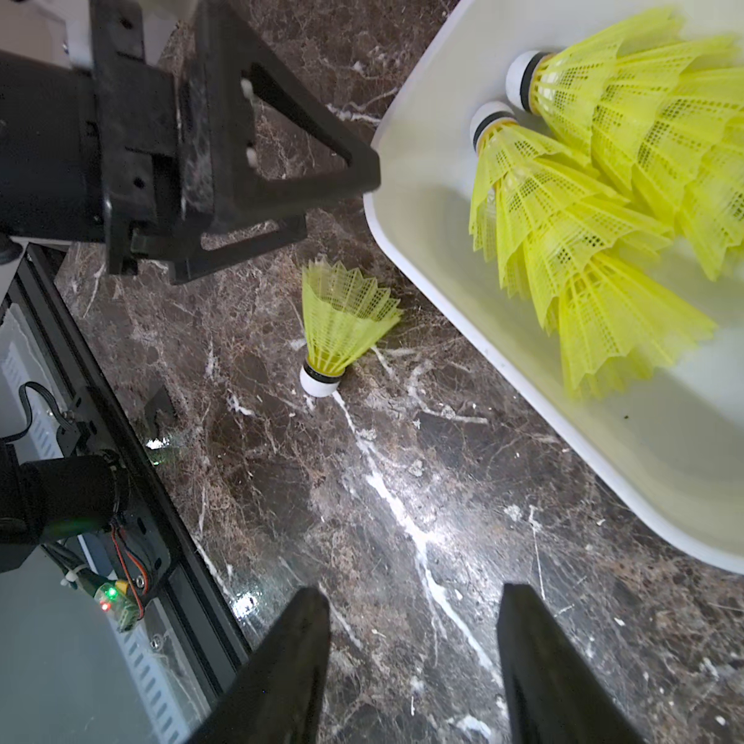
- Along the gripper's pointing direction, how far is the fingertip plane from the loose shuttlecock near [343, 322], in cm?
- 19.0 centimetres
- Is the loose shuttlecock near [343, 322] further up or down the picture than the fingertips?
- Up
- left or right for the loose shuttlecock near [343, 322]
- Left
